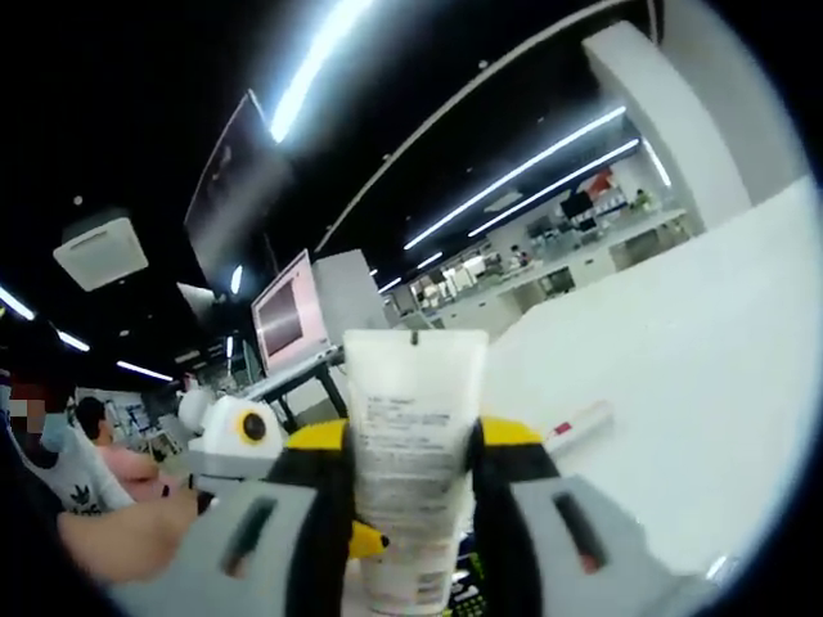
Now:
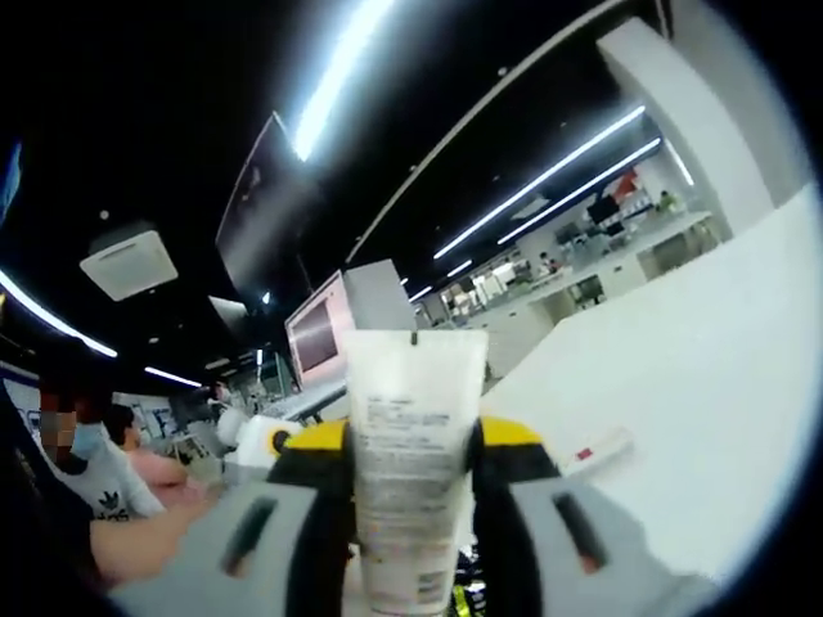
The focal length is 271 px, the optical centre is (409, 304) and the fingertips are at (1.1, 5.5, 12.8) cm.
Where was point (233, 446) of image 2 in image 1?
[198, 432]
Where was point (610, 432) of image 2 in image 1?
[588, 406]
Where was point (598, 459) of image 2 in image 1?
[577, 433]
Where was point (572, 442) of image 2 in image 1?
[548, 420]
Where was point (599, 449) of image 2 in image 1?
[578, 423]
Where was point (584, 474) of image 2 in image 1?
[565, 454]
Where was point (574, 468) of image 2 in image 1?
[554, 445]
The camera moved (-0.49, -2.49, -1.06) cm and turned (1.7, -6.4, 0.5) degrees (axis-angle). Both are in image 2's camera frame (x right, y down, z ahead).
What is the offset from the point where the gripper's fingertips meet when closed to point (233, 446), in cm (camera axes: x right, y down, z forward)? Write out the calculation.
In image 1: (198, 432)
Lens distortion: too large to triangulate
Estimated depth ≈ 17.2 cm
Right of the camera ≈ -15.1 cm
Down from the camera ≈ 12.2 cm
Offset = (right, down, depth) - fingertips = (-15.1, 12.2, 17.2) - (1.1, 5.5, 12.8) = (-16.2, 6.7, 4.4) cm
Between the fingers? no
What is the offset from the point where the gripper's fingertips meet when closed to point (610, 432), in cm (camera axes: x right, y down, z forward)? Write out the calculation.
In image 1: (588, 406)
Lens distortion: too large to triangulate
Estimated depth ≈ 22.5 cm
Right of the camera ≈ 23.5 cm
Down from the camera ≈ 15.0 cm
Offset = (right, down, depth) - fingertips = (23.5, 15.0, 22.5) - (1.1, 5.5, 12.8) = (22.4, 9.5, 9.7) cm
Between the fingers? no
